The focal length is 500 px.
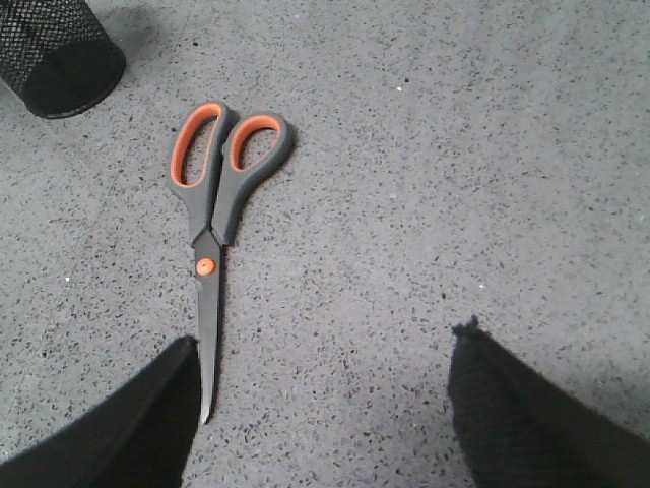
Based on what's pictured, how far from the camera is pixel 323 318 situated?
25.3 cm

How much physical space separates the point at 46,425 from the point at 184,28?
298 mm

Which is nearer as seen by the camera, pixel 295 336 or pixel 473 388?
pixel 473 388

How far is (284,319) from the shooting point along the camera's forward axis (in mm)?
257

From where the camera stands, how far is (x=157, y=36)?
399 mm

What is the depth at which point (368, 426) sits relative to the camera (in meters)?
0.224

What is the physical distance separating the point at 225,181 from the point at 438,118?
134mm

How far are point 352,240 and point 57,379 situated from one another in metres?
0.172

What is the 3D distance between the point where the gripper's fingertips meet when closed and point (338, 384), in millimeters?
125

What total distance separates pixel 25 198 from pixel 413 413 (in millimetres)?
283

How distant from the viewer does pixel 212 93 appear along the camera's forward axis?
355 millimetres

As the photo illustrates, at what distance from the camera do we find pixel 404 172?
0.948ft

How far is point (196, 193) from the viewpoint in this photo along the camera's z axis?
11.70 inches

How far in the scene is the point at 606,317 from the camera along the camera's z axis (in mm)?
228

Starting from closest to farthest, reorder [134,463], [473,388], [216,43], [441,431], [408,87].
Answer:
[134,463] < [473,388] < [441,431] < [408,87] < [216,43]

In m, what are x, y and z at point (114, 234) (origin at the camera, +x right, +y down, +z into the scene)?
(-0.131, 0.001, 0.305)

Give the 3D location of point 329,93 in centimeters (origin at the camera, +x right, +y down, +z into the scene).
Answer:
(0.1, -9.4, 33.3)

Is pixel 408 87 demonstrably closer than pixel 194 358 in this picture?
No

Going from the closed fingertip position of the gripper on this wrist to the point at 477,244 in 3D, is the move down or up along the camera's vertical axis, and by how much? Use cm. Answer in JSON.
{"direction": "up", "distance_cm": 2.6}

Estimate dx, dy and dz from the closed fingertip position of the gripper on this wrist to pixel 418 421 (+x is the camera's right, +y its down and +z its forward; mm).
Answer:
(39, 51, 104)

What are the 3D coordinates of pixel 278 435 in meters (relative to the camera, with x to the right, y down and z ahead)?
(-0.023, 0.093, 0.229)

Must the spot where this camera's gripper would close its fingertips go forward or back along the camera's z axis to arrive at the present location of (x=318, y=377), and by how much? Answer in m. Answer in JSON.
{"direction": "forward", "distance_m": 0.122}

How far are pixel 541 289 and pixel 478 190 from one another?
0.208 feet

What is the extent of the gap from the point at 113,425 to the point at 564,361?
0.202m

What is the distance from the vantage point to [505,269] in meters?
0.248

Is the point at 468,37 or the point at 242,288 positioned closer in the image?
the point at 242,288

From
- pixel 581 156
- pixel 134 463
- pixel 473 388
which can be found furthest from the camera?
pixel 581 156
